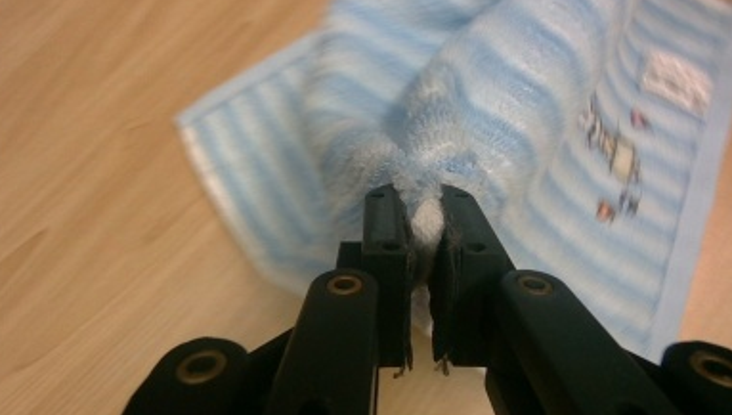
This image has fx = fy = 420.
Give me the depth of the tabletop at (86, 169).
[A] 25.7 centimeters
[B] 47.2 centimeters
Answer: A
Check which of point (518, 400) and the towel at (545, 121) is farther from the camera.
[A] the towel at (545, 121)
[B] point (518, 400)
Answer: A
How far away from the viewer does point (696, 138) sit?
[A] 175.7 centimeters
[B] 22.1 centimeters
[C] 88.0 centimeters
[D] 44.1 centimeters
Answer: B
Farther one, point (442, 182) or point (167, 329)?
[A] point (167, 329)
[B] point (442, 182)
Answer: A
